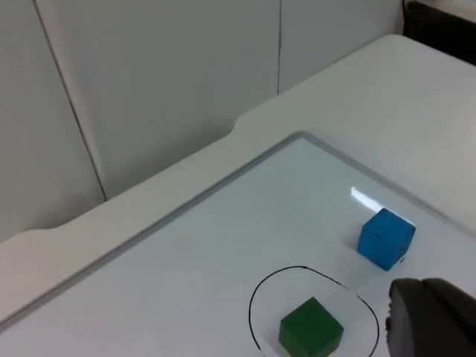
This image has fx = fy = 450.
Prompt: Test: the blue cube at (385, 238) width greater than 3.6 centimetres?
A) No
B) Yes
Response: B

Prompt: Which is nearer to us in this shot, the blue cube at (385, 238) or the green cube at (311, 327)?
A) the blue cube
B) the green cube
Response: B

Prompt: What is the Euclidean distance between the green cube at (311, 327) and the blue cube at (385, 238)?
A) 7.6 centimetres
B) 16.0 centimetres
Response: B

